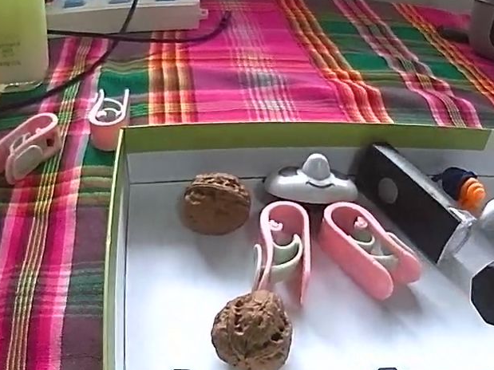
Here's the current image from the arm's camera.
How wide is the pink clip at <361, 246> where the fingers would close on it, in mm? 26 mm
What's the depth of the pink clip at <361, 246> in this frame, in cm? 21.7 cm
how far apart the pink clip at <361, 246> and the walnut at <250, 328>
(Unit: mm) 75 mm
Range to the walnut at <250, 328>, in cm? 16.5 cm
